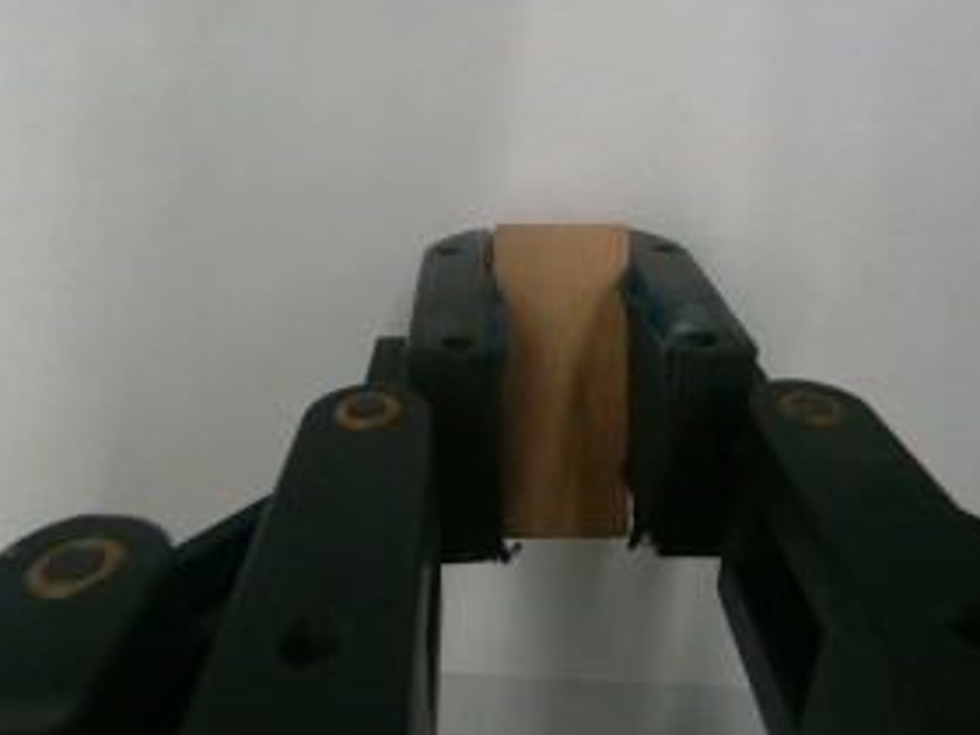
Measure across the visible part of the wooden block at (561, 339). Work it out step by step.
True size ~ 3.8 cm
Endpoints: (561, 225), (561, 537)
Apparent size = 537 - 225 = 312 px
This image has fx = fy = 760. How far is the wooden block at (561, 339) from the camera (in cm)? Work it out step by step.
Depth = focal length * true size / apparent size = 760 * 3.8 / 312 = 9.3 cm
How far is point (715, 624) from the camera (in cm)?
11.0
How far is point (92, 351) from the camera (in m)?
0.108
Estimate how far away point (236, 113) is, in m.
0.105
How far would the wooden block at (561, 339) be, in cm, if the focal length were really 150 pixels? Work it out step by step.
Depth = focal length * true size / apparent size = 150 * 3.8 / 312 = 1.8 cm
